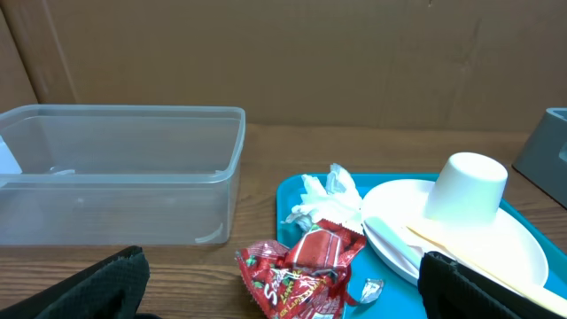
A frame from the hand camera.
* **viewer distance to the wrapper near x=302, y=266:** 0.258 metres.
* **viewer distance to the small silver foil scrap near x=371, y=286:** 0.273 metres.
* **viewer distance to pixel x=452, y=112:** 0.608 metres.
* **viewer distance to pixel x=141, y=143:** 0.427 metres.
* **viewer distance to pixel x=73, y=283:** 0.066 metres.
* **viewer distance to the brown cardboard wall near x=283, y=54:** 0.547 metres.
